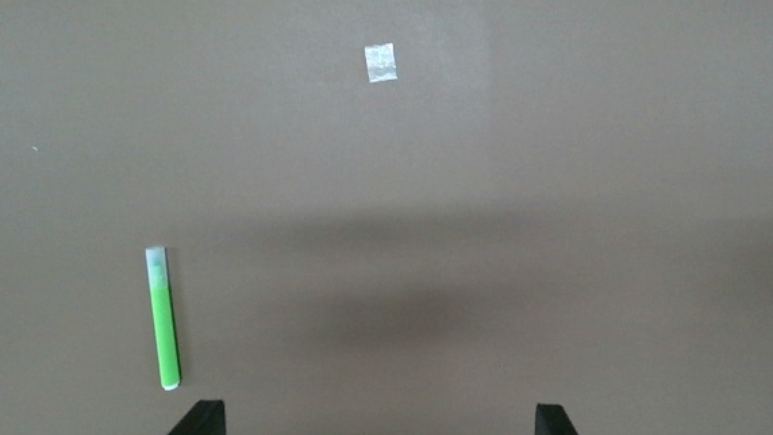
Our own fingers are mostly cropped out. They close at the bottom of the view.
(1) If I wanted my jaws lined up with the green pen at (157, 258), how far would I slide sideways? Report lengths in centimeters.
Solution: left: 21.7
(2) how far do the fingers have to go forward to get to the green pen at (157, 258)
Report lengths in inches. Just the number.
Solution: 11.7
